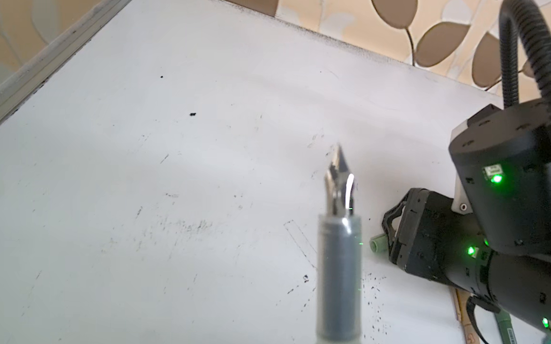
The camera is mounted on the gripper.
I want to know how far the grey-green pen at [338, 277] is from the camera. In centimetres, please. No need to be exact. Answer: Approximately 7 centimetres
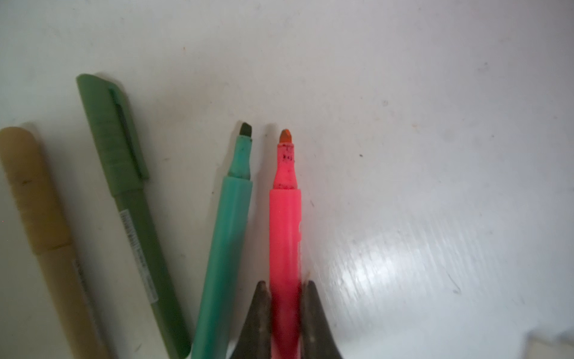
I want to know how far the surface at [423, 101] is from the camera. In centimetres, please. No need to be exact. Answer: Approximately 11 centimetres
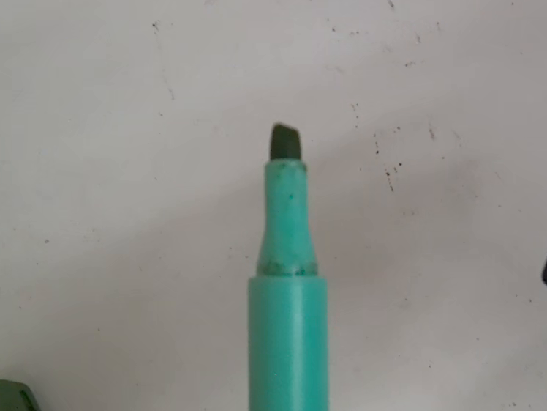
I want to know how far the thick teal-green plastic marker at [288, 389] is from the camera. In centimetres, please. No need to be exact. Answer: Approximately 9 centimetres
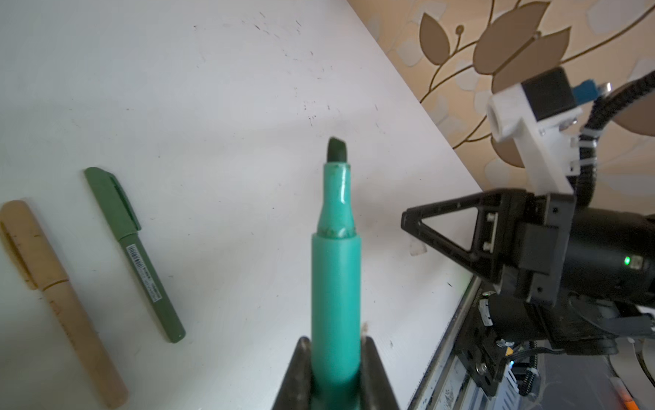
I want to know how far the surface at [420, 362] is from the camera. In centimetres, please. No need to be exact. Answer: Approximately 27 centimetres
